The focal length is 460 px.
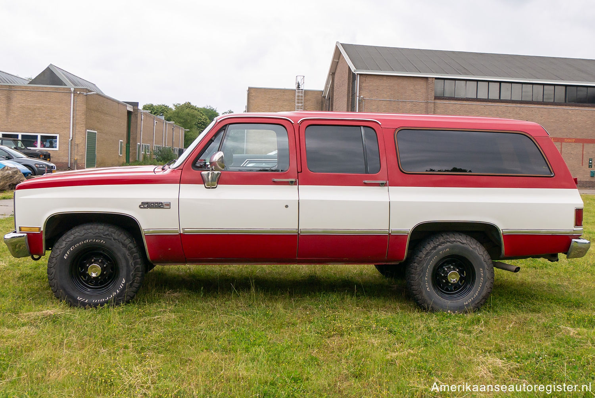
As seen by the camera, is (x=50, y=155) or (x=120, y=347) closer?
(x=120, y=347)

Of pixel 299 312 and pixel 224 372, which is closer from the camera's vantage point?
pixel 224 372

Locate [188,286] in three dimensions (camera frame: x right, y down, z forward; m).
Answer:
(-1.33, 1.06, 5.62)

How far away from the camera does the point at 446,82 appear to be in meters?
32.5

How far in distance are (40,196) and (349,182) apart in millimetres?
3056

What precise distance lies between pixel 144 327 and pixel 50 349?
75cm

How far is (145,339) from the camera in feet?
12.7

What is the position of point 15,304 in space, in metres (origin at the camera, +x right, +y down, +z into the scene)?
(-2.86, 1.07, 4.70)

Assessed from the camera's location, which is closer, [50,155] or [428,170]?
[428,170]

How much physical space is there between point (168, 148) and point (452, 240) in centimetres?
4093

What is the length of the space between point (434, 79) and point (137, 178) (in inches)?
1207

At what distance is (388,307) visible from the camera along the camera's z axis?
4988 millimetres

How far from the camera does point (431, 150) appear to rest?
4832mm

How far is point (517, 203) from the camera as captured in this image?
4.74 m

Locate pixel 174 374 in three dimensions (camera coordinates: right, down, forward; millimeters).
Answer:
(-880, 1262, 3316)

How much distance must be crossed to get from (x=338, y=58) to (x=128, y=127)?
19.3 m

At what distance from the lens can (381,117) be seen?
4887mm

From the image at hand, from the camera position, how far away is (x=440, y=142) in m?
4.87

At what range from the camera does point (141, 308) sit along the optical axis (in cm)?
462

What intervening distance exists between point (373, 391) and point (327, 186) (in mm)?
2064

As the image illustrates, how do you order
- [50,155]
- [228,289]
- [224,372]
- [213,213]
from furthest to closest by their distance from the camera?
1. [50,155]
2. [228,289]
3. [213,213]
4. [224,372]

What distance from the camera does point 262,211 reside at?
4559 mm

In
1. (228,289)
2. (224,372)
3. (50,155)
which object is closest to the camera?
(224,372)
